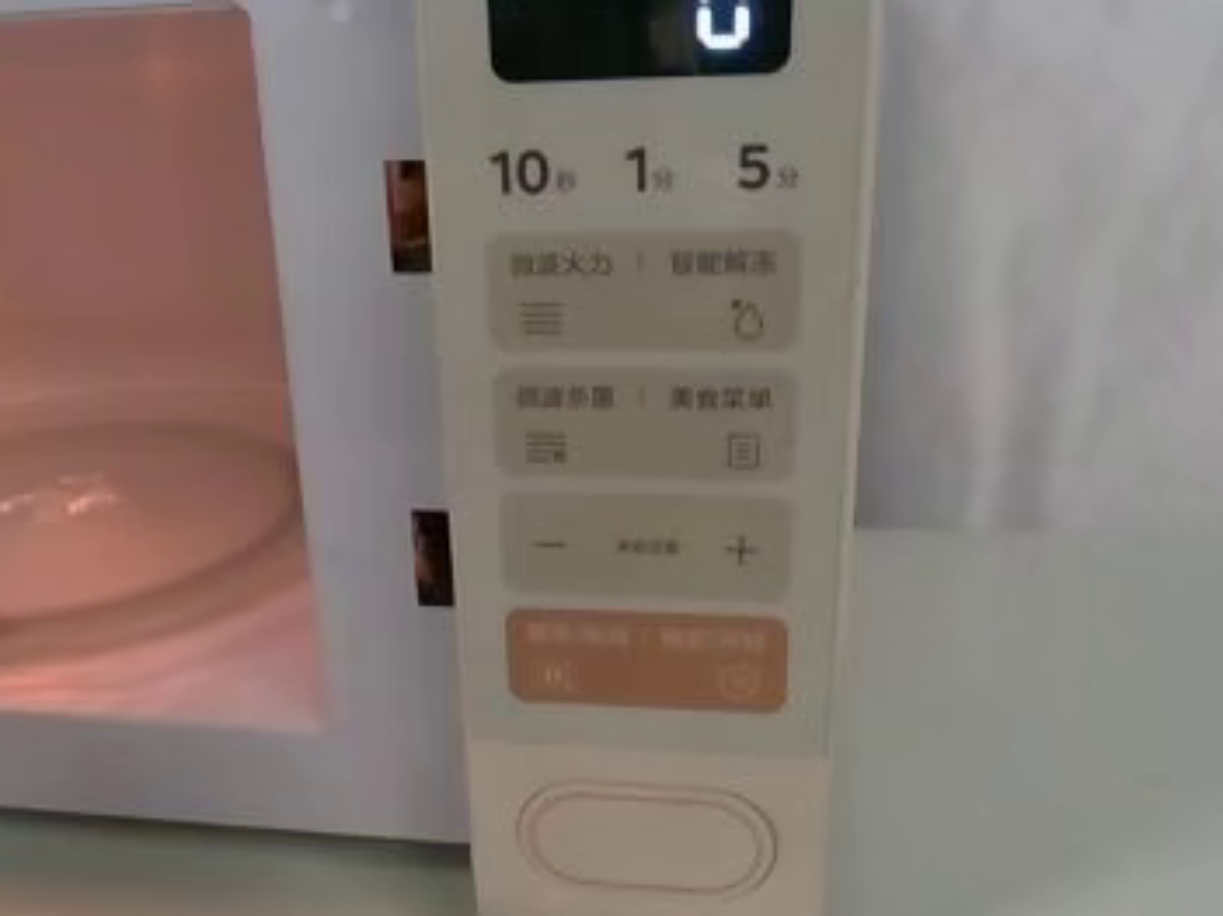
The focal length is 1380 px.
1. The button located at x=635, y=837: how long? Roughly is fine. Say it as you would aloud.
Six centimetres
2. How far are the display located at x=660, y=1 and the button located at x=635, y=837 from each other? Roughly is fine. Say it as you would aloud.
Eighteen centimetres
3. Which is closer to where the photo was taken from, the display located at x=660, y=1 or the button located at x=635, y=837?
The display
